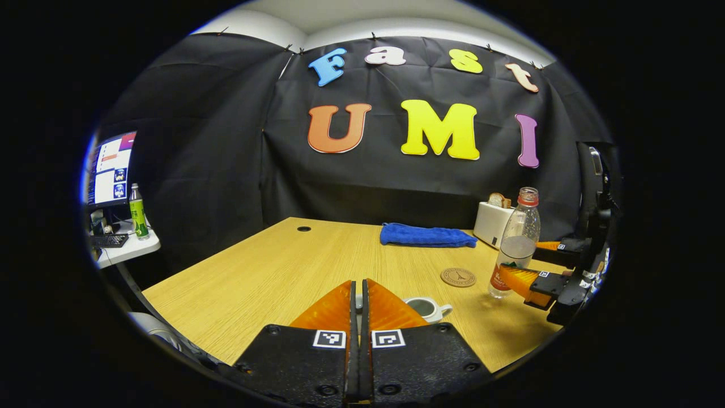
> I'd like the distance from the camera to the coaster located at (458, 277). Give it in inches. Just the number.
13.6
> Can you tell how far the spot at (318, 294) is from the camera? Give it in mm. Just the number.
284
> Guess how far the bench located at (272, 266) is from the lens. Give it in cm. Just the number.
35.3
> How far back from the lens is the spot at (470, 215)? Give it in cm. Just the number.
66.5
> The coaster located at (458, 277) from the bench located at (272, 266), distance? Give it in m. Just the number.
0.424
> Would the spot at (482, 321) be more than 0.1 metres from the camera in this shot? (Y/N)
Y.
